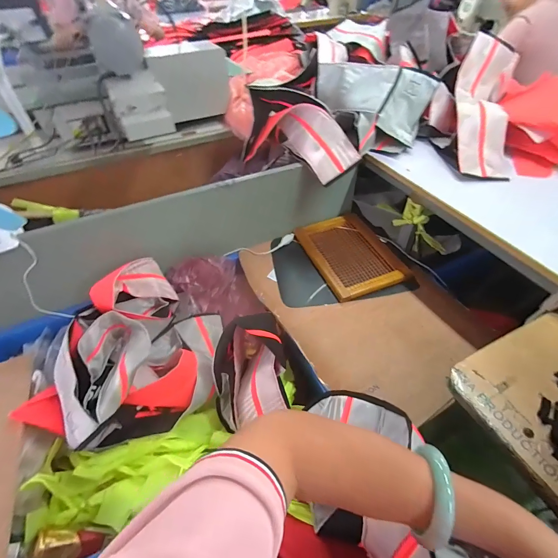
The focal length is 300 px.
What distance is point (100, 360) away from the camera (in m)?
0.713

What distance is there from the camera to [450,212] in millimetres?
746

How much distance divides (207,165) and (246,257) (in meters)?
0.443

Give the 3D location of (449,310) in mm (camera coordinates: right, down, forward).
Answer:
(461, 87, 824)

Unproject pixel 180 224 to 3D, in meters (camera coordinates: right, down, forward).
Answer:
(-0.273, -0.152, 0.843)

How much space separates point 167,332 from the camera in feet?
2.813

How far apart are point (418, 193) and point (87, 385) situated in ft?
2.971

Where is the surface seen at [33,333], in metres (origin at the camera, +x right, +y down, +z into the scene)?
(-0.653, 0.144, 0.809)

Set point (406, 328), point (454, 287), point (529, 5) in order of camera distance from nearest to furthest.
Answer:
1. point (406, 328)
2. point (454, 287)
3. point (529, 5)

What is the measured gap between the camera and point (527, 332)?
48.0cm

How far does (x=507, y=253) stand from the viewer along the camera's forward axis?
637 mm

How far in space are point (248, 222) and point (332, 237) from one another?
0.923 feet

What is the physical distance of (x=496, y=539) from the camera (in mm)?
243

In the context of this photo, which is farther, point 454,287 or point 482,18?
point 482,18

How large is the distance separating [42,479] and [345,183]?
3.444 ft

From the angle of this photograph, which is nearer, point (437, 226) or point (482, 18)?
point (437, 226)

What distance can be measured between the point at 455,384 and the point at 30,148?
1.365 metres

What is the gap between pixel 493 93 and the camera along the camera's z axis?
952mm

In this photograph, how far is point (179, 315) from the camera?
0.911m

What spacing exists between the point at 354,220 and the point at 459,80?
506mm

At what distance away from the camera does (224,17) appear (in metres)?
1.992

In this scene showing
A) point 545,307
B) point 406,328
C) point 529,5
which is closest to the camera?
point 545,307

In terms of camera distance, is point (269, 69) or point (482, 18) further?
point (482, 18)
